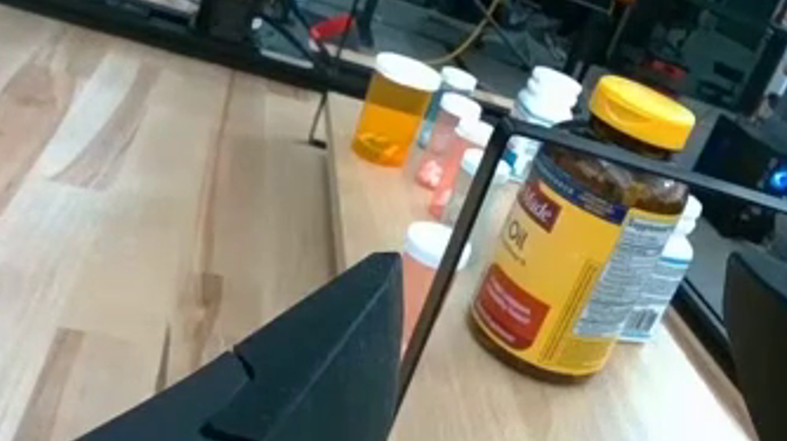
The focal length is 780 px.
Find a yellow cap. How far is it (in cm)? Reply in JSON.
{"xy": [635, 109], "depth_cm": 31.9}
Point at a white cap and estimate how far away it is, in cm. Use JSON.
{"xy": [399, 69], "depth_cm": 52.0}
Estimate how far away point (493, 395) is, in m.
0.326
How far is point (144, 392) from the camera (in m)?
0.315
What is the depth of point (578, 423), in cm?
32.8
